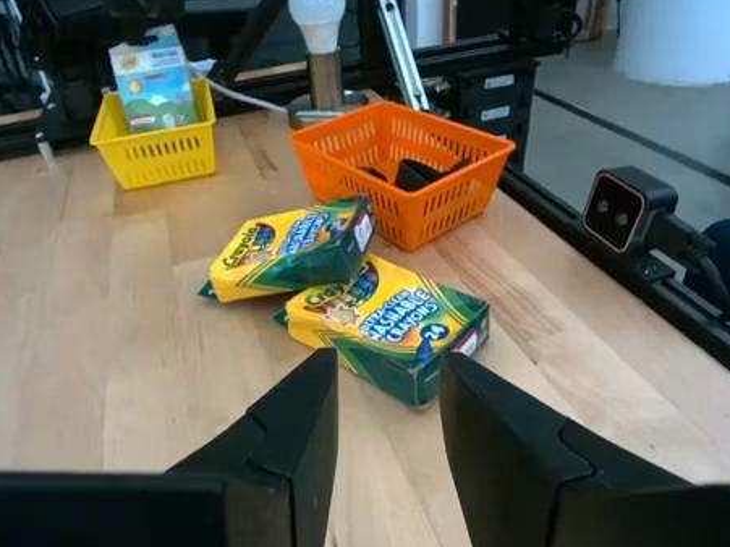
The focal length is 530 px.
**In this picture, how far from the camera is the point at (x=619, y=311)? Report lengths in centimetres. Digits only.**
33.0

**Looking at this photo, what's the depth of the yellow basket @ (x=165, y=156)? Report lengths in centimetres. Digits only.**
48.7

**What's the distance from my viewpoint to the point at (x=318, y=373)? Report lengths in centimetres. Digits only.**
9.1

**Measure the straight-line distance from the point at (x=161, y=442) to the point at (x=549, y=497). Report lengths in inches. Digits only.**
9.5

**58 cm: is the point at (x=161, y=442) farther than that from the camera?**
no

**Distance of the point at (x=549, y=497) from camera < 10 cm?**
yes

